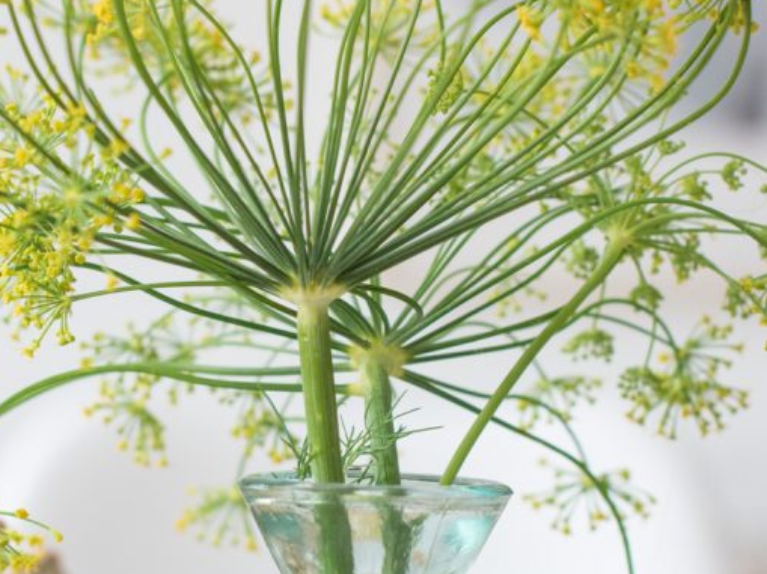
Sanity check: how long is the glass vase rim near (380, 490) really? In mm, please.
I'd say 59 millimeters.
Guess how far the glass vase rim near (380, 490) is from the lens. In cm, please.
It's about 59.8 centimeters away.
